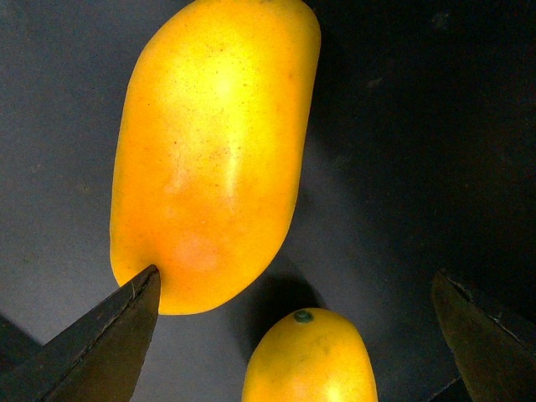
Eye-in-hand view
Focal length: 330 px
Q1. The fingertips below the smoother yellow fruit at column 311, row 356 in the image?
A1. no

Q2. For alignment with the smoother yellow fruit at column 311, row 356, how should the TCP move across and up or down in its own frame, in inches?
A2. right 0.4 inches and down 1.9 inches

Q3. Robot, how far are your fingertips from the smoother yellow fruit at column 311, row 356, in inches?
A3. 1.9 inches

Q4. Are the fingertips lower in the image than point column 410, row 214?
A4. yes

